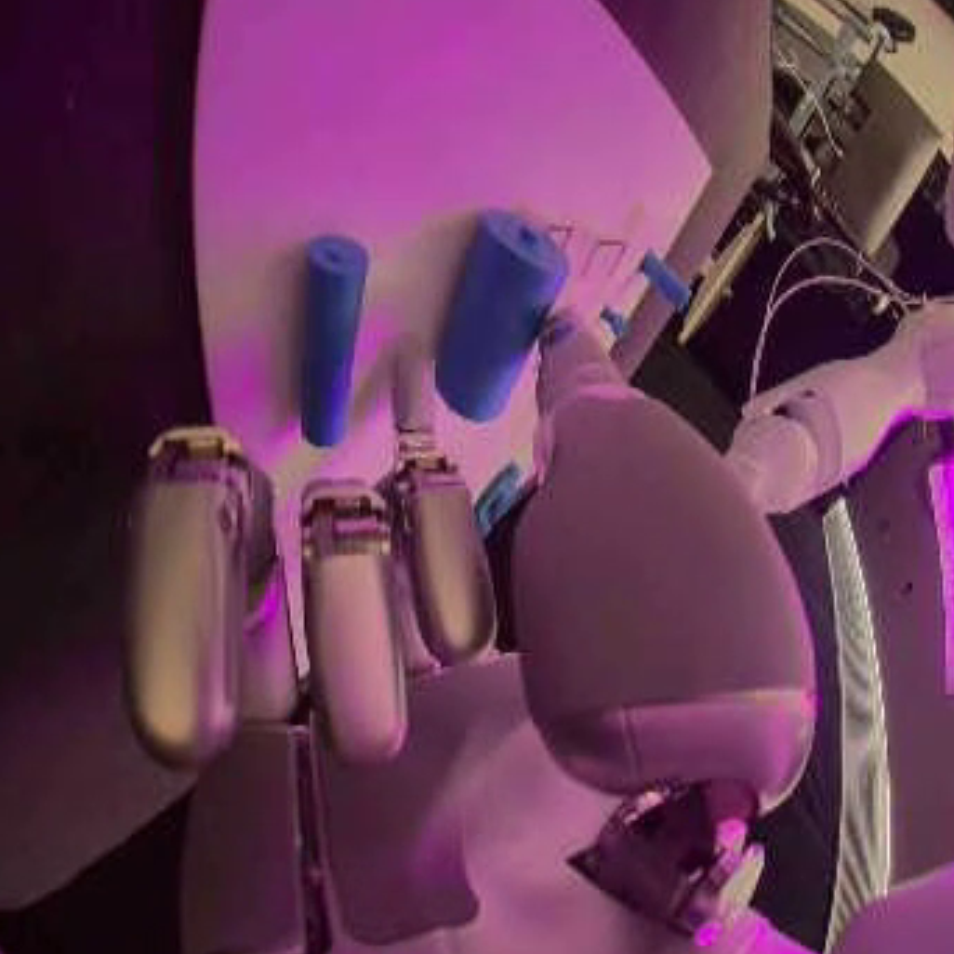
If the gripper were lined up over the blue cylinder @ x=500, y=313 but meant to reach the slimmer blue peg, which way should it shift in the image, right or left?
left
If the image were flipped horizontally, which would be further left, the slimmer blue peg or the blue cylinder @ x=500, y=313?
the blue cylinder
